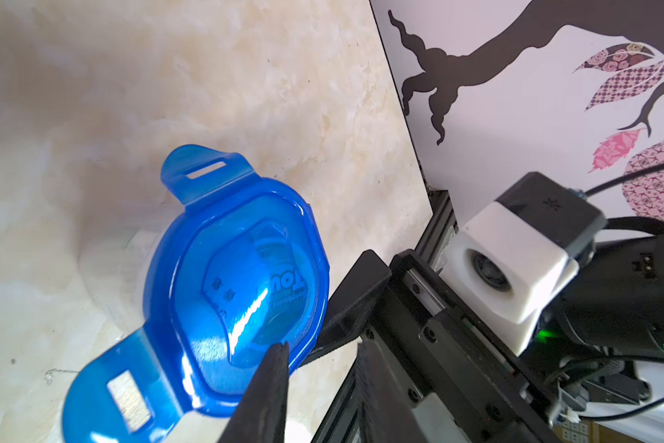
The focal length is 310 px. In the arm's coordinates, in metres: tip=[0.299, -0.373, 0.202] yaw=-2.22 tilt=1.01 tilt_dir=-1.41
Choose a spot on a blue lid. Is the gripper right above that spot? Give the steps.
Blue lid: pixel (236, 294)
Spot straight below the gripper: (245, 337)
Offset right in the image ~ -0.006 m
Offset up in the image ~ 0.016 m
Image right, in the arm's axes = (cos(yaw), sin(yaw)) = (cos(-2.22), sin(-2.22)) = (-0.605, -0.797)
Image up, in the arm's axes = (-sin(yaw), cos(yaw)) = (0.797, -0.605)
Move = offset right * image right + offset up * image up = -0.006 * (-0.605, -0.797) + 0.016 * (0.797, -0.605) = (0.016, -0.005) m
Target = tip + move = (0.299, -0.373) + (0.016, -0.005) = (0.315, -0.378) m
Distance to move = sqrt(0.016**2 + (-0.005)**2) = 0.017 m
Lined up (within 0.02 m)? 0.017 < 0.02, so yes
